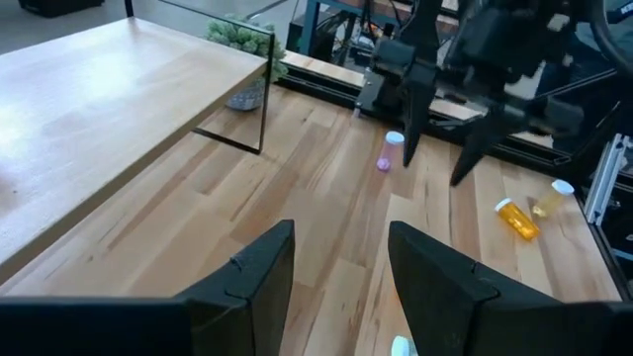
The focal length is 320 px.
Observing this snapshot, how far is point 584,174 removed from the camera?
1.870 feet

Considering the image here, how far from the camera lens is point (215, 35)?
48.0 cm

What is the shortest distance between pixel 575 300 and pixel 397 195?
251 mm

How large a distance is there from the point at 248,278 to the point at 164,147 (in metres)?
0.222

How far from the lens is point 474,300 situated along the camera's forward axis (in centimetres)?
6.0

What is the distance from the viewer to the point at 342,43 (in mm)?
2366

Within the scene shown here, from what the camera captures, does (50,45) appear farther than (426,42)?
No

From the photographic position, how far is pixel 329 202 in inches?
17.25

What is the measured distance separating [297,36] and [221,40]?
1.610 m

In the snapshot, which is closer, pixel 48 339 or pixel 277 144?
pixel 48 339

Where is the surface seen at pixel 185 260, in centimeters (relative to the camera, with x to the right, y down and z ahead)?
(-14.0, 8.4, 33.7)

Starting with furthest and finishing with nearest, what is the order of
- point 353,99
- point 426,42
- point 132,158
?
point 353,99
point 426,42
point 132,158

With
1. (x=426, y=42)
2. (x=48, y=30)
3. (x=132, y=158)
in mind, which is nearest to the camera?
(x=132, y=158)

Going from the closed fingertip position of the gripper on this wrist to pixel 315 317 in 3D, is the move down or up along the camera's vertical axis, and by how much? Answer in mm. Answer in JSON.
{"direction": "down", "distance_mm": 117}

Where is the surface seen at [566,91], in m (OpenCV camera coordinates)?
(0.391, -0.141, 0.501)

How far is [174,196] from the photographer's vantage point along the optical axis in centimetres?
39.7

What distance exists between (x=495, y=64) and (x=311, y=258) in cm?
26.1

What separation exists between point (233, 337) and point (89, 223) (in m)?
0.385

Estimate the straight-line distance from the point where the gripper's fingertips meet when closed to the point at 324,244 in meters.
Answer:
0.281

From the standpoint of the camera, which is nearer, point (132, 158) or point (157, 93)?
point (132, 158)

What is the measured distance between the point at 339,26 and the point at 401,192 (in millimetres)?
2062

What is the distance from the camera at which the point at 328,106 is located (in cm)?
63.1

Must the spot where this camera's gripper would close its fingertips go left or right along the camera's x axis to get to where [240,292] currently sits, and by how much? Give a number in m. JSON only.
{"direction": "left", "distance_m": 0.025}

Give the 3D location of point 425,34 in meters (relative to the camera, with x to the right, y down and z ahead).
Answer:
(0.169, -0.231, 0.501)

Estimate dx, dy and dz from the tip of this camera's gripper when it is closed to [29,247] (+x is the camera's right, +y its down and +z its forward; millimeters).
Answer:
(-164, 17, 59)

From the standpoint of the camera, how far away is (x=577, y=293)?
0.399 metres

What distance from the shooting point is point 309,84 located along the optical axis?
0.648 m
